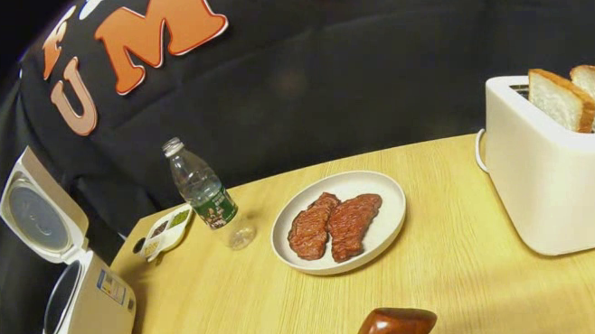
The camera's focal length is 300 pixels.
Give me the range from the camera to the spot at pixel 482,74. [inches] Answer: 17.8 in
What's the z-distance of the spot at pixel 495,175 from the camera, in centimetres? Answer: 32.3 cm
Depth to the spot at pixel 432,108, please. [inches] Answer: 20.6 in
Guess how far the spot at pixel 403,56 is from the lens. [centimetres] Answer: 48.0 cm
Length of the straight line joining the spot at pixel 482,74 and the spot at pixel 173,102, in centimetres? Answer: 66.1 cm
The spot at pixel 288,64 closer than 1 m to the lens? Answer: Yes
